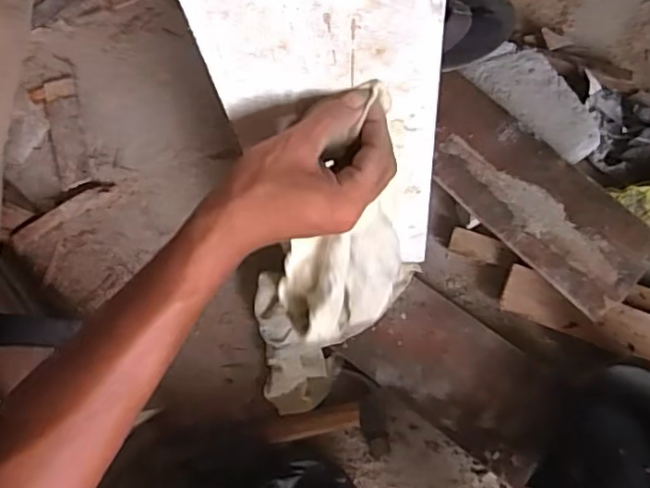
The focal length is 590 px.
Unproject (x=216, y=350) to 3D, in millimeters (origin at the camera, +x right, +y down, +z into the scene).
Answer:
(-122, 116, 710)

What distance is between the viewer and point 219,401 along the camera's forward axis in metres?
0.707

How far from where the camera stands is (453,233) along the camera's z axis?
0.697 meters

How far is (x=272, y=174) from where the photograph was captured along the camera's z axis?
0.360 meters

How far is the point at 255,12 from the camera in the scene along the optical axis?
32.4 cm

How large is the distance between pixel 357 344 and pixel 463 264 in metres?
0.156

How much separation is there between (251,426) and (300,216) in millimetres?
390

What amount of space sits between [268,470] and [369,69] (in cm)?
45.7

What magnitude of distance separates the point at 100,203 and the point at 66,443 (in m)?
0.464

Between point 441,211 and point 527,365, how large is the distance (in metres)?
0.200

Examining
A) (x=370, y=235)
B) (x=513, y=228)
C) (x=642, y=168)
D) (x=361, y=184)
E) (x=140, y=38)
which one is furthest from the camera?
(x=140, y=38)

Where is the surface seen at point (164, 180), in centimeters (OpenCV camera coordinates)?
(-20.0, -8.4, 75.5)

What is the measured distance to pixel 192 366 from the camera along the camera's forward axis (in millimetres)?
709

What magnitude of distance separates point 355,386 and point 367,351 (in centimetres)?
4.0

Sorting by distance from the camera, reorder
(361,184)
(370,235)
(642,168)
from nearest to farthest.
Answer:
(361,184)
(370,235)
(642,168)

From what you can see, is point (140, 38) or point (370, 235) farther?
point (140, 38)

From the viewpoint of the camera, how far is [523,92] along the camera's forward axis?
681 mm

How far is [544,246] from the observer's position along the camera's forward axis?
0.625 metres

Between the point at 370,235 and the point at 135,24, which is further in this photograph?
the point at 135,24

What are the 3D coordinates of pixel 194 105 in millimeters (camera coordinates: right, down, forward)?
(-173, -187, 783)

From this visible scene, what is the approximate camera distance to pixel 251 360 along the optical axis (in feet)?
2.323

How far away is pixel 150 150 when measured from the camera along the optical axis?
2.504 feet

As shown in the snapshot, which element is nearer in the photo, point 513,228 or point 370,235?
point 370,235
